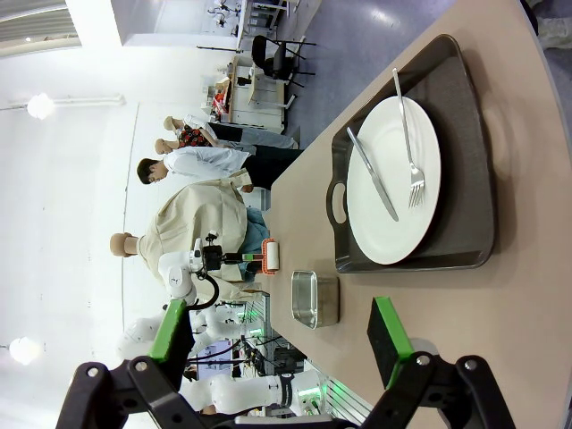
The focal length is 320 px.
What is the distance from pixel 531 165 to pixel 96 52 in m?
4.985

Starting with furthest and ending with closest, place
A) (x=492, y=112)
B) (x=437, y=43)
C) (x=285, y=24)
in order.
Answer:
1. (x=285, y=24)
2. (x=437, y=43)
3. (x=492, y=112)

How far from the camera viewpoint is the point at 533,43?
23.2 centimetres

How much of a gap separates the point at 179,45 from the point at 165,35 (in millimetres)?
276

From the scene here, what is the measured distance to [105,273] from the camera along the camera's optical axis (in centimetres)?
409.1

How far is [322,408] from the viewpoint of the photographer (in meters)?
1.017

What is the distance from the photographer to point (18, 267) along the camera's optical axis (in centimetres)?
363.3

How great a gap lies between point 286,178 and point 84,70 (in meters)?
4.536

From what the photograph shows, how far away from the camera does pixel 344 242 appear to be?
2.097 ft

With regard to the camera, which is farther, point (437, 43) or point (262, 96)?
point (262, 96)

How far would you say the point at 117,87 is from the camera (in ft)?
14.111

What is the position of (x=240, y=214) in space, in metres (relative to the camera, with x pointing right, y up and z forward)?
(-0.262, 0.035, 1.819)

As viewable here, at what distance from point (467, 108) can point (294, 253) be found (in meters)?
0.740

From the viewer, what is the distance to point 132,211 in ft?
14.248

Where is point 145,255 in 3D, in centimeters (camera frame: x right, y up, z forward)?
(-79.6, -19.6, 169.3)

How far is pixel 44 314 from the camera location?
367.8 cm

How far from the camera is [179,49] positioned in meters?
3.882

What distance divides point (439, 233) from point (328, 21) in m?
3.245

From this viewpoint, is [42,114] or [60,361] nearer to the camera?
[42,114]

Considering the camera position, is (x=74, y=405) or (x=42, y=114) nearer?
(x=74, y=405)

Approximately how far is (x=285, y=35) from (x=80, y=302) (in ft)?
16.417

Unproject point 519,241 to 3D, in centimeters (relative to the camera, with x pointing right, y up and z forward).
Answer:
(23.8, -2.2, 27.1)

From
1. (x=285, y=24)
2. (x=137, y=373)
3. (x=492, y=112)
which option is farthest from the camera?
(x=285, y=24)
